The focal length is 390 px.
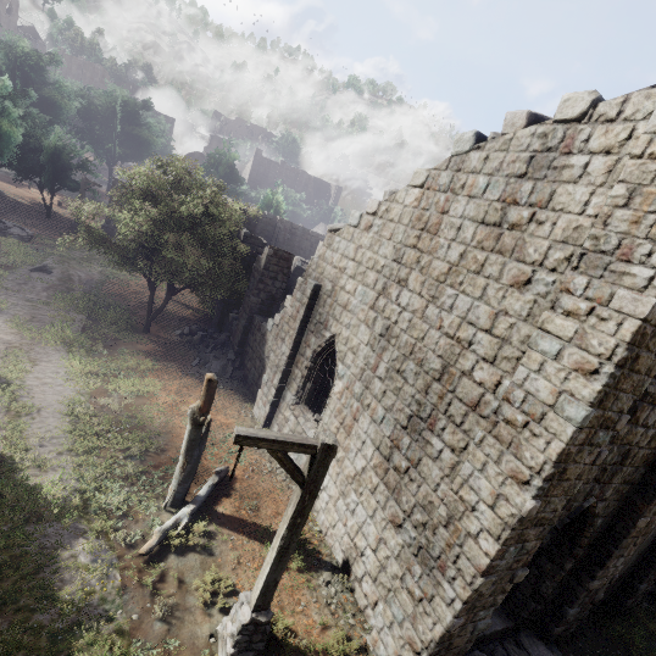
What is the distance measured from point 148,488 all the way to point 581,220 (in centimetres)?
1132

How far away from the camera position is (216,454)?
40.8ft

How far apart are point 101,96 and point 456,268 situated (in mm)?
58391

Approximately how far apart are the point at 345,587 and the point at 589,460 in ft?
20.7

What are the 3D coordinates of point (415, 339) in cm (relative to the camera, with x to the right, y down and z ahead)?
(208, 29, 916)

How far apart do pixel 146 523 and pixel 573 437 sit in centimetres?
917

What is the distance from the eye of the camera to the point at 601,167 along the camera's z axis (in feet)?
20.1

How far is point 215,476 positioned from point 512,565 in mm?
7798

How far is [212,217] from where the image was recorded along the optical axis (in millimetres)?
17922

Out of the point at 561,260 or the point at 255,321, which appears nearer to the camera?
the point at 561,260

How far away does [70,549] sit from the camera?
25.9 feet

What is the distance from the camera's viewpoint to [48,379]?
43.2 ft

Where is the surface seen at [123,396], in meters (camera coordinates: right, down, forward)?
(-7.12, 2.45, 13.85)

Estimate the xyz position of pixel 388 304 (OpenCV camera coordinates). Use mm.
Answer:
(1617, -604, 10322)

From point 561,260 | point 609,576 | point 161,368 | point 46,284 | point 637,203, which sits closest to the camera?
point 637,203

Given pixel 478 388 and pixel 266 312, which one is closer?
pixel 478 388

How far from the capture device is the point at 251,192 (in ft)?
227

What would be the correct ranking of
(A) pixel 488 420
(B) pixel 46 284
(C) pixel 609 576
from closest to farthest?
(A) pixel 488 420 < (C) pixel 609 576 < (B) pixel 46 284

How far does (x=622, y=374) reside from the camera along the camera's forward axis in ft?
17.5

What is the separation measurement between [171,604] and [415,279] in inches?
341

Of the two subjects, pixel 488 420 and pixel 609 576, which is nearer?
pixel 488 420

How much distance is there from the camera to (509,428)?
632 centimetres

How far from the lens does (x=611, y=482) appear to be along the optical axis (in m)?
7.82
